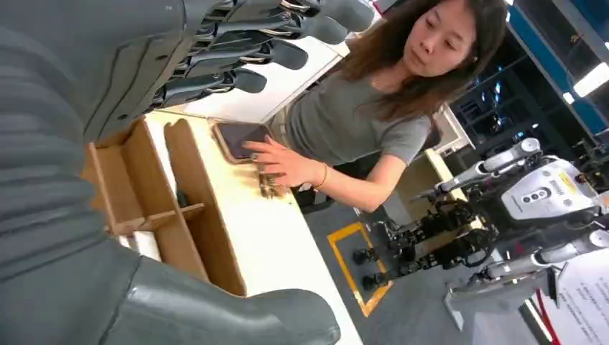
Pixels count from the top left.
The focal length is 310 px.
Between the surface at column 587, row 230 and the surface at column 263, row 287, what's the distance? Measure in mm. 1823 mm
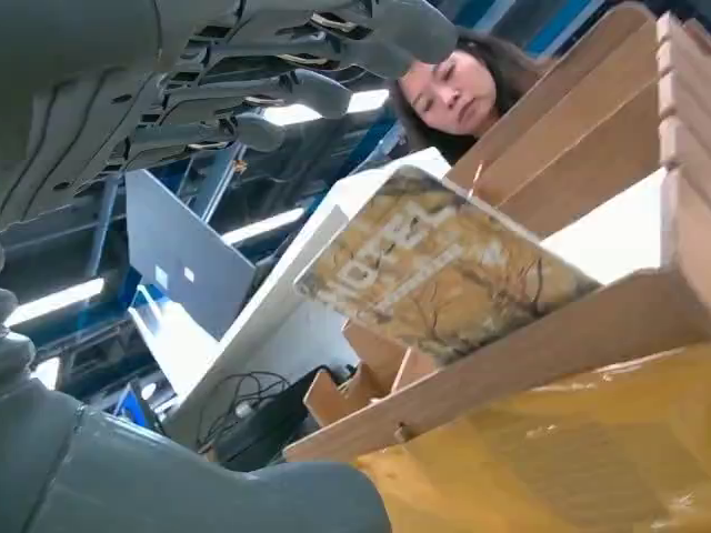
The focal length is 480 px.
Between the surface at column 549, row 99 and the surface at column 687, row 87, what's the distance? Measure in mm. 77 mm
